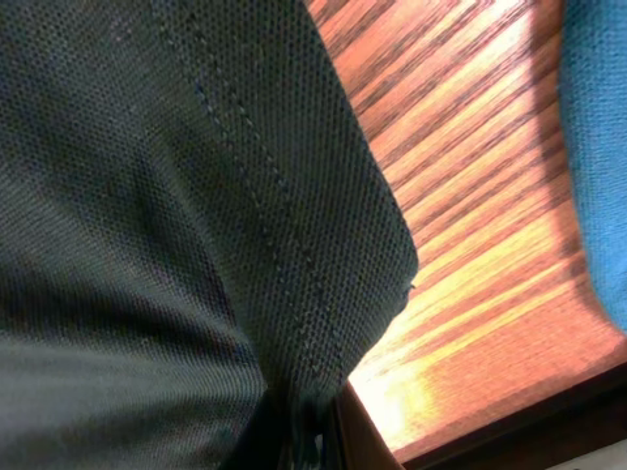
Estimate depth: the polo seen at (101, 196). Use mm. 92 mm
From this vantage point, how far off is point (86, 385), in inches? 5.3 in
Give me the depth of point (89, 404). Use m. 0.145 m
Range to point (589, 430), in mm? 184 mm
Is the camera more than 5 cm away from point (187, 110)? yes
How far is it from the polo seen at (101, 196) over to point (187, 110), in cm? 2.9 cm
